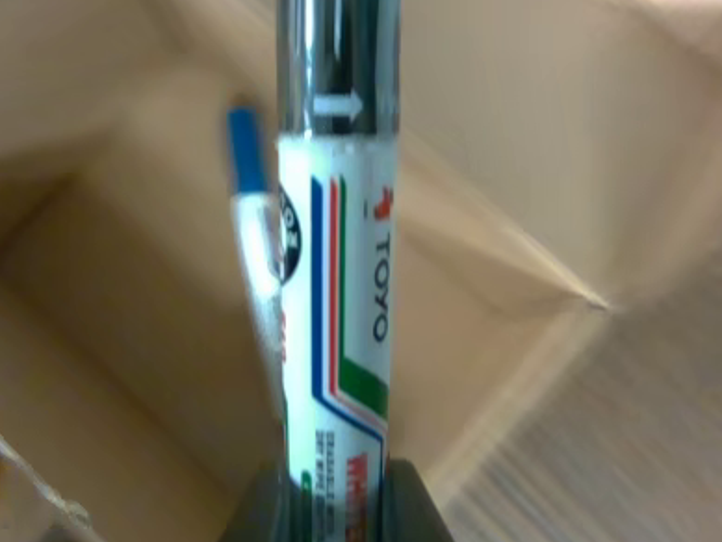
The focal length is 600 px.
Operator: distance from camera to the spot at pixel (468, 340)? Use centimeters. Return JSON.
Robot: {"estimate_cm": 25.4}
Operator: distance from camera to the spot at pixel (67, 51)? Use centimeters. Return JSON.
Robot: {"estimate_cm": 21.0}
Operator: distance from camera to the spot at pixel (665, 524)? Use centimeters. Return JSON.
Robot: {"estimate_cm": 24.8}
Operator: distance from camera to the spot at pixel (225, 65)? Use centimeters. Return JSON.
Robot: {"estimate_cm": 25.9}
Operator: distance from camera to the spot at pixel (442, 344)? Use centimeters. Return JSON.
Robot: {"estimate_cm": 25.4}
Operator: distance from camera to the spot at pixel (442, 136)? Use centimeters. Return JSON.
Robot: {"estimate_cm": 16.4}
